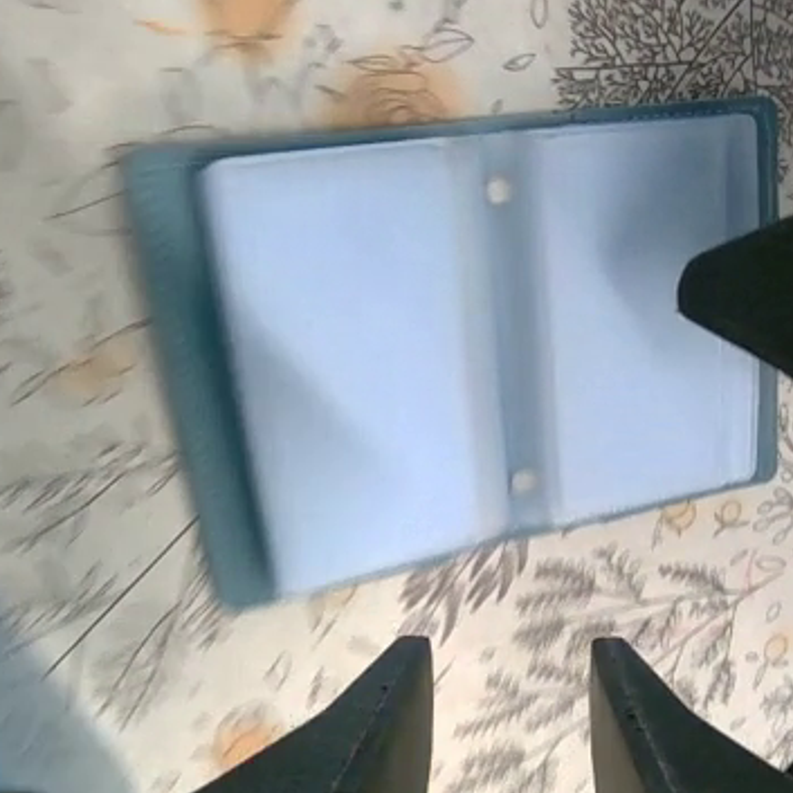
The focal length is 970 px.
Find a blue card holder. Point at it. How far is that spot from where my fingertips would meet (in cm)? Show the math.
Where the fingertips would meet: at (513, 644), depth ≈ 14.9 cm
Blue card holder: at (448, 383), depth ≈ 23.0 cm
Ahead = object depth - fingertip depth = 23.0 - 14.9 = 8.1 cm
Right of the fingertips ≈ -1.7 cm
Down from the fingertips ≈ -5.2 cm
Total distance = √(ahead² + right² + down²) = √(8.1² + (-1.7)² + (-5.2)²) = 9.8 cm
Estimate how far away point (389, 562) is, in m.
0.238
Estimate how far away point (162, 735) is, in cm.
23.6
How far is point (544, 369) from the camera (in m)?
0.242
